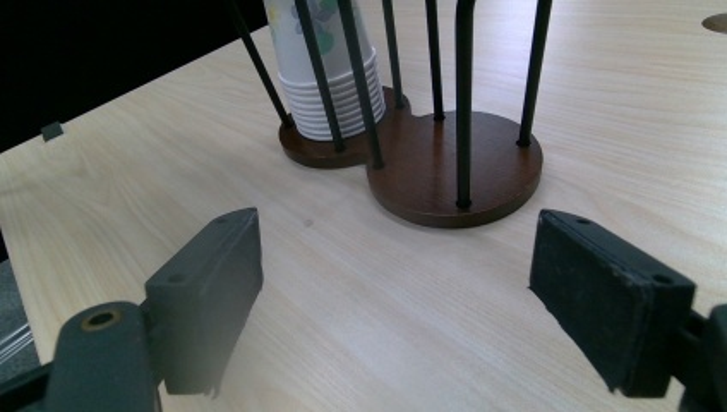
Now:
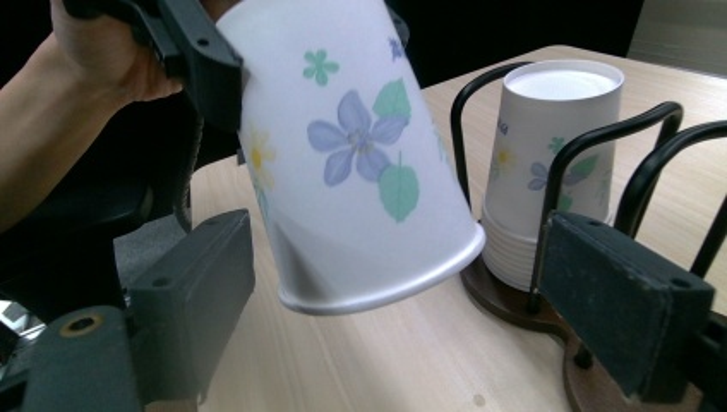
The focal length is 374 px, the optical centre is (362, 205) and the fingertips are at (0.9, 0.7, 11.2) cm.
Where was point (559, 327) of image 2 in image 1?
[363, 154]
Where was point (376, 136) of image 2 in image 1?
out of view
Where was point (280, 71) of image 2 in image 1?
out of view
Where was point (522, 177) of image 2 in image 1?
[288, 25]
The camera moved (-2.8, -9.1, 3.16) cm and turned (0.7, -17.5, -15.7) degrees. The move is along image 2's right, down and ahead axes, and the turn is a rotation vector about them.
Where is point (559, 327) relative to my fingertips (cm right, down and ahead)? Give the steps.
Same point in image 1: (363, 154)
Lens distortion: small
Corrected for the turn = (363, 154) rotated by (-0.7, 17.5, 15.7) degrees = (494, 174)
Shift in y = 174 - 327 = -153 px
Pixels from centre = 174 - 205 = -31 px
Depth = (focal length · move down - pixels from centre · move ahead) / shift = (374 · (-9.1) - (-31) · 3.16) / (-153) = (-3403.4 - (-97.96)) / (-153) = -3305.44 / (-153) = 21.6 cm
Right of the camera = (x - centre x) · depth / focal length = (559 - 362) · 21.6 / 374 = 11.4 cm
Down from the camera = (y - centre y) · depth / focal length = (327 - 205) · 21.6 / 374 = 7.0 cm
From the fingertips = (right, down, depth) - fingertips = (11.4, 7.0, 21.6) - (0.9, 0.7, 11.2) = (10.5, 6.3, 10.4) cm
Would closing now pinch that exact spot? no
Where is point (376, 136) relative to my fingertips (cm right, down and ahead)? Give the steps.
Same point in image 1: out of view, so can't triangulate
Depth ≈ 9.6 cm
Right of the camera = (x - centre x) · depth / focal length = (376 - 362) · 9.6 / 374 = 0.4 cm
Down from the camera = (y - centre y) · depth / focal length = (136 - 205) · 9.6 / 374 = -1.8 cm
From the fingertips = (right, down, depth) - fingertips = (0.4, -1.8, 9.6) - (0.9, 0.7, 11.2) = (-0.5, -2.5, -1.6) cm
Would closing now pinch that exact spot? no
